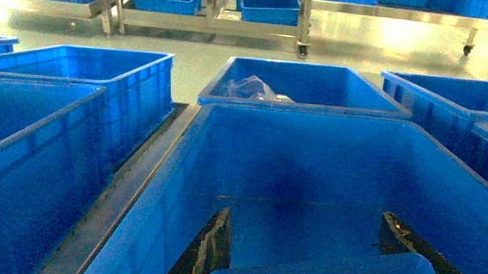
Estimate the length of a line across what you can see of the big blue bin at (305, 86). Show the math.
Real span ≈ 34.6 cm
Opposite edges: (212, 80), (383, 92)
Span in the image = √((383 − 212)² + (92 − 80)²) = 171 px
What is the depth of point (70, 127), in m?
0.447
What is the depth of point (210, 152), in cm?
48.6
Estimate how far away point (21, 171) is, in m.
0.358
